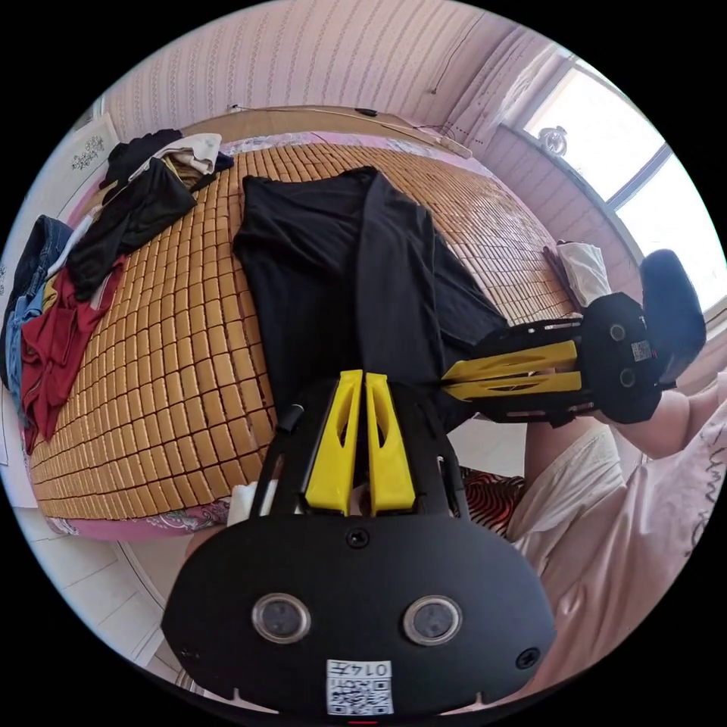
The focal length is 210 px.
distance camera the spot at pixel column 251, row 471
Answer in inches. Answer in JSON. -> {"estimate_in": 7.7}
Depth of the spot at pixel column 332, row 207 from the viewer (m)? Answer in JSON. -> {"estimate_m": 0.335}
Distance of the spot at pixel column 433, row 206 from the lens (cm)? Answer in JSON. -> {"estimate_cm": 43.4}
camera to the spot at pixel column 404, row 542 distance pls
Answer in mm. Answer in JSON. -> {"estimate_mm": 44}
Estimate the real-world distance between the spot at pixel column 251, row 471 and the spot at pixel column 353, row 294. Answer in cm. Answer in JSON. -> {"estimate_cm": 25.1}
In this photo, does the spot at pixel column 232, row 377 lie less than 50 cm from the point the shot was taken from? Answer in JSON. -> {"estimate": true}
